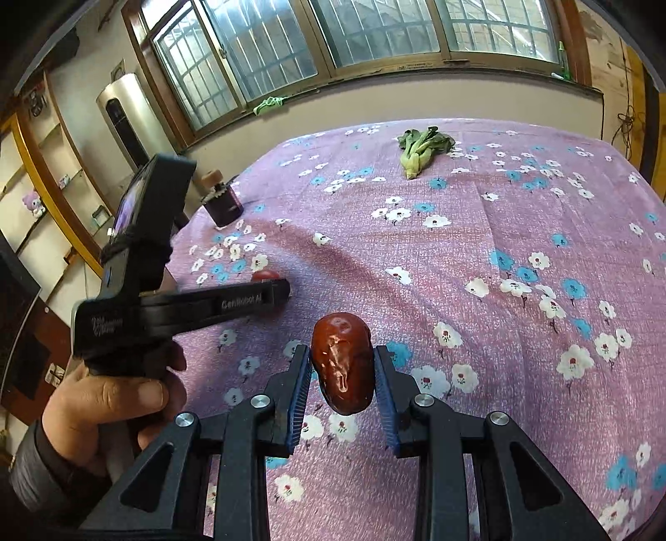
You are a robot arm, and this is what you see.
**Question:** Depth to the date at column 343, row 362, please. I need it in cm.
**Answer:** ~10.5 centimeters

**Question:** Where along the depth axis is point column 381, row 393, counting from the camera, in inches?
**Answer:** ~3.5 inches

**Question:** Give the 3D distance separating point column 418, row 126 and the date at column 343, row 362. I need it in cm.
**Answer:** ~54.1 centimeters

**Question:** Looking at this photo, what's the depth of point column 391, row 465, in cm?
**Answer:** ~11.8 centimeters

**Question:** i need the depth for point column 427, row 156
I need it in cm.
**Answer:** ~31.3 centimeters

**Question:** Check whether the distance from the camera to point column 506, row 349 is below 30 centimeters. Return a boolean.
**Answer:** True

